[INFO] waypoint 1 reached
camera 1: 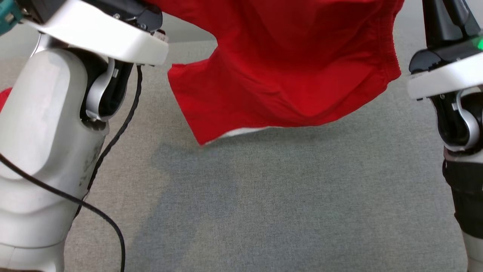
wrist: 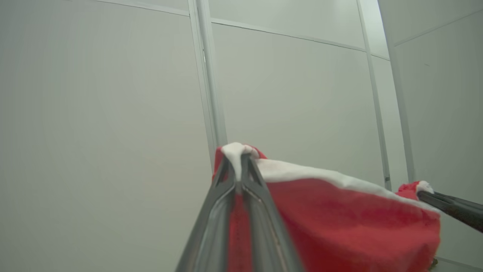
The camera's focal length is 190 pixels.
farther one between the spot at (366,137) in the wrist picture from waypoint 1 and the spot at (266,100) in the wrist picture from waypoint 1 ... the spot at (366,137) in the wrist picture from waypoint 1
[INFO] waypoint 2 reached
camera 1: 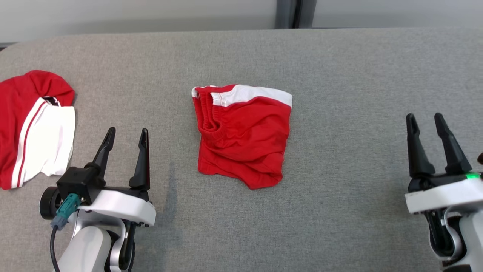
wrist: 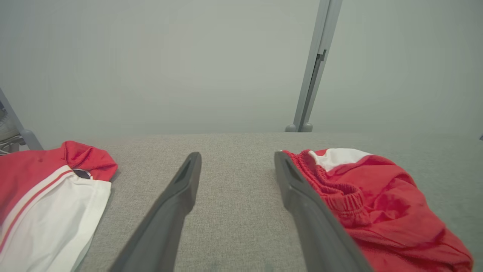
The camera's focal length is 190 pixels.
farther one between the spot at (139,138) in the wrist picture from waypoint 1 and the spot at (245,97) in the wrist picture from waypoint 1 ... the spot at (245,97) in the wrist picture from waypoint 1
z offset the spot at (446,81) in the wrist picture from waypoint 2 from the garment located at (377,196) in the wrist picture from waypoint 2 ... 0.478 m
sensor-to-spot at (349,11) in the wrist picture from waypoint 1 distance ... 0.995 m
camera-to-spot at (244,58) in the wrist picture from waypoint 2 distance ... 0.569 m
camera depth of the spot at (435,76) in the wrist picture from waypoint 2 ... 0.664 m
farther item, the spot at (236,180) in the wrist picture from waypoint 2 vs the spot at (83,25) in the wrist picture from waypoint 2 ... the spot at (83,25) in the wrist picture from waypoint 2
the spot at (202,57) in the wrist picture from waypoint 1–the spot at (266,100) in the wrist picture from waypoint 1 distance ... 0.272 m
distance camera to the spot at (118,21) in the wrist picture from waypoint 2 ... 0.476 m
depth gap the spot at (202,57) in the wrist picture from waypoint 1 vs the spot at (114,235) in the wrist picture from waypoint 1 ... 0.134 m
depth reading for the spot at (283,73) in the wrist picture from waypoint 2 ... 0.605 m
